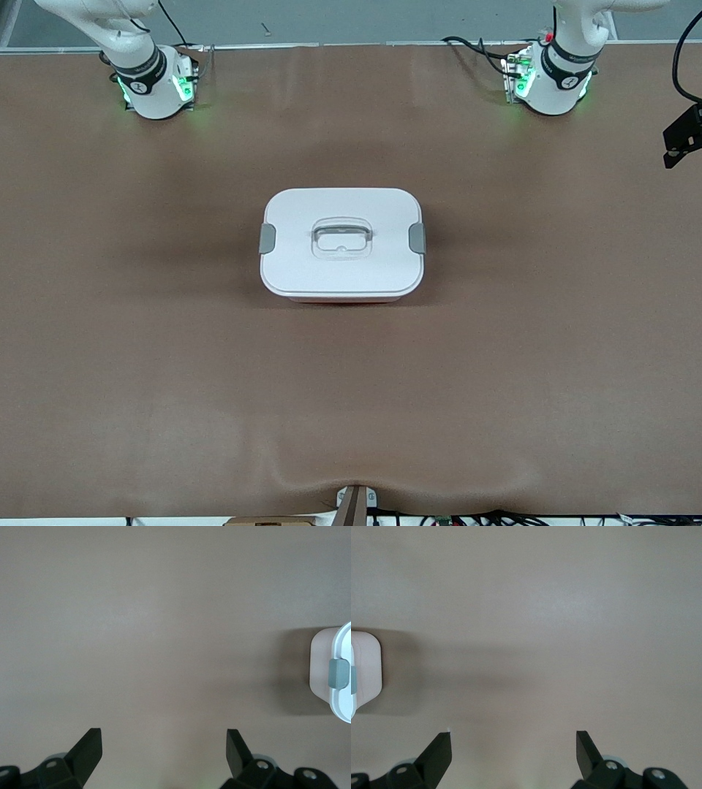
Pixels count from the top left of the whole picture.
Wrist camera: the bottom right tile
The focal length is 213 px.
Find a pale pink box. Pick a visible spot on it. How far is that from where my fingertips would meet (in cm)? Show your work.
Where the fingertips would meet: pixel (513, 735), depth ~ 16.4 cm
Pale pink box: pixel (364, 668), depth ~ 52.2 cm
Forward = object depth - fingertip depth = 52.2 - 16.4 = 35.8 cm
Right of the fingertips ~ -39.4 cm
Down from the fingertips ~ -3.4 cm
Total distance = sqrt(forward**2 + right**2 + down**2) = sqrt(35.8**2 + (-39.4)**2 + (-3.4)**2) = 53.3 cm
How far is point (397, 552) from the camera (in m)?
0.561
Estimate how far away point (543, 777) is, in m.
0.670
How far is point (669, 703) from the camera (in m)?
0.622
